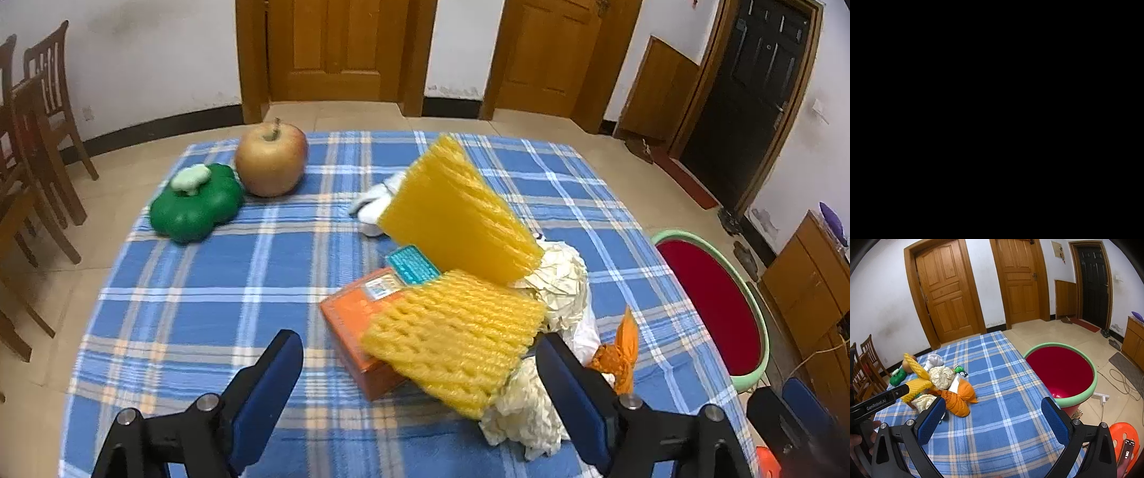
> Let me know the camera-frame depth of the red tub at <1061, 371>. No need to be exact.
39 cm
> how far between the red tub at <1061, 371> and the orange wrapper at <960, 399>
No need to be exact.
38 cm
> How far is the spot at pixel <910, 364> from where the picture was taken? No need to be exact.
20 cm
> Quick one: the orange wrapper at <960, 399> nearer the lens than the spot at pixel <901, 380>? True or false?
True
